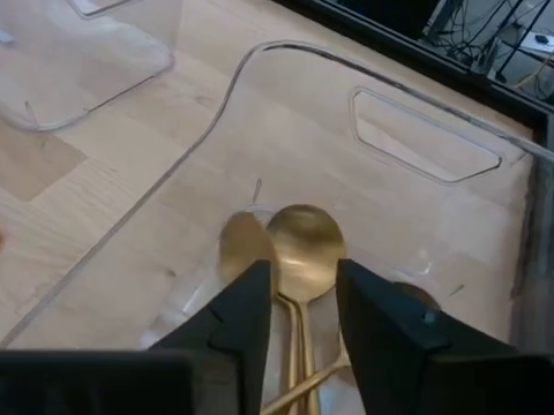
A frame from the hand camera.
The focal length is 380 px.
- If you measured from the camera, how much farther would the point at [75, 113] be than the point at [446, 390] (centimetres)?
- 20cm
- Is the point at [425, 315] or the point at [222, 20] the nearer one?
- The point at [425, 315]
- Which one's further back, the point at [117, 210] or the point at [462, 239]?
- The point at [462, 239]
